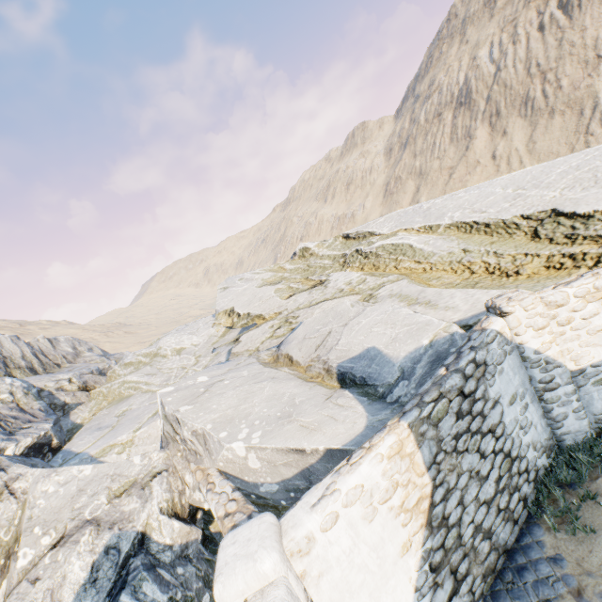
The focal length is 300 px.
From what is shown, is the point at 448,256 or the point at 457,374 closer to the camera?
the point at 457,374

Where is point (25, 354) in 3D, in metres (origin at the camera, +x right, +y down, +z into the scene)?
(-18.41, 3.56, 20.14)

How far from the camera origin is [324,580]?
3365 millimetres

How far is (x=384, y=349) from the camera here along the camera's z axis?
21.1 feet

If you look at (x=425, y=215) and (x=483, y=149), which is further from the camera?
(x=483, y=149)

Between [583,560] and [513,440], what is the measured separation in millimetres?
1631

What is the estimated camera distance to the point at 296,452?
520 centimetres

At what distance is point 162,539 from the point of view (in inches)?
213

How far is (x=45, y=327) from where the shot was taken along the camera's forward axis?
199 ft

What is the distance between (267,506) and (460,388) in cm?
440

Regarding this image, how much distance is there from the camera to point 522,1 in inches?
1741

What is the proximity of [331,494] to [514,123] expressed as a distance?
163ft

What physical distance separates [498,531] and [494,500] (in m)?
0.46

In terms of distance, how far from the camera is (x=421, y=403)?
4.51 metres

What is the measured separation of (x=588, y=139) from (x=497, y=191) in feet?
95.9

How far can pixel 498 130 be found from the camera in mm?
39688

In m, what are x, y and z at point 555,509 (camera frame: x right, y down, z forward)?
(4.18, 3.42, 4.95)

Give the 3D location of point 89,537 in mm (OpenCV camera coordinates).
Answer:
(-3763, 4215, 5363)

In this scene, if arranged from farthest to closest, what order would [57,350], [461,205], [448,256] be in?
[57,350] > [461,205] > [448,256]

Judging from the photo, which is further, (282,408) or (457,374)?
(282,408)

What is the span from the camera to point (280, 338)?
10.7 m

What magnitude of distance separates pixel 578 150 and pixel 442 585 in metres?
39.9

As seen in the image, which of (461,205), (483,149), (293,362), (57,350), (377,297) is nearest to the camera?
(293,362)
